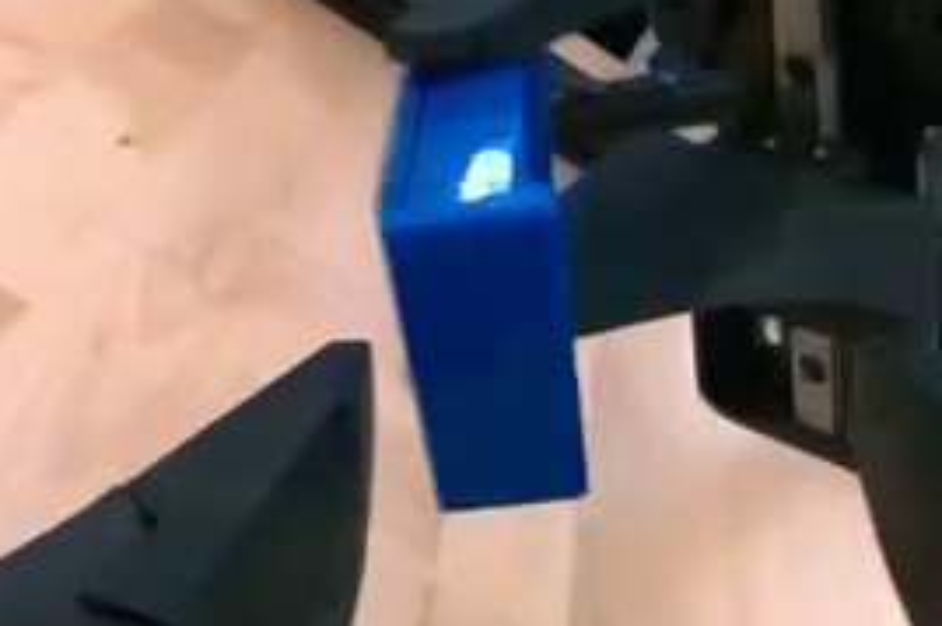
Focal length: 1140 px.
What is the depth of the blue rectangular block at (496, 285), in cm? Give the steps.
Actual span ≈ 1.6 cm
Endpoints: (394, 296), (565, 279)
Apparent span = √((565 - 394)² + (296 - 279)²) = 172 px
Distance from the camera = focal length · actual span / apparent span = 1140 · 1.6 / 172 = 10.6 cm
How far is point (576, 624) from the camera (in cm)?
34.5
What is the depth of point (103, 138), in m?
0.392
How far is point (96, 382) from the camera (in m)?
0.311
